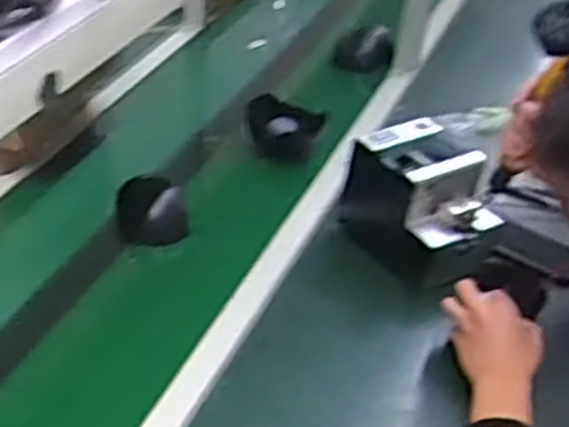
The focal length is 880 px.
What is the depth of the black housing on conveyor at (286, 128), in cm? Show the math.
Edges: (246, 108), (318, 135)
Actual span ≈ 12.2 cm
Span in the image = √((318 - 246)² + (135 - 108)²) = 77 px
Depth = focal length × actual span / span in the image = 880 × 12.2 / 77 = 139.4 cm
